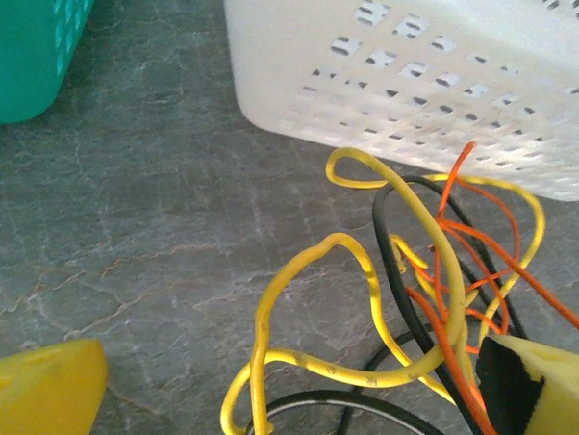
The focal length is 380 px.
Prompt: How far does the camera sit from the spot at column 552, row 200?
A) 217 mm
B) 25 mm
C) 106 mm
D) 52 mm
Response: A)

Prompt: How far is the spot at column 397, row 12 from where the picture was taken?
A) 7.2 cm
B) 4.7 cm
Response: A)

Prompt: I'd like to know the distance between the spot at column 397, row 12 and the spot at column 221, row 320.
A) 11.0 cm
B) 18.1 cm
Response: A)

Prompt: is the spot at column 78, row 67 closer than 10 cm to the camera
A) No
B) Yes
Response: A)

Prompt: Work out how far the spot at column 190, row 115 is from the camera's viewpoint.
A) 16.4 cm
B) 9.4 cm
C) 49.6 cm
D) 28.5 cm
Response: A)

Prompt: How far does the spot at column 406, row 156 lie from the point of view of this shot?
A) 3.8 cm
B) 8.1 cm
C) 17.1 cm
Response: C)

